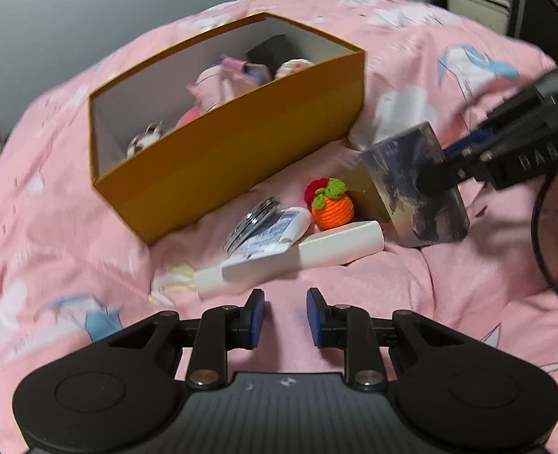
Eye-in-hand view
Operator: Find the pink bed cover. Give the pixel, then the depth in metres.
Robot: (360, 278), 0.18 metres
Operator: Find the depth of the point at (194, 215).
Robot: 0.29 metres
Operator: what depth is the point at (57, 259) at
Robot: 0.22 metres
Operator: camera-to-gold box seen at (365, 197) minus camera-to-point at (371, 352)?
Robot: 0.19 metres
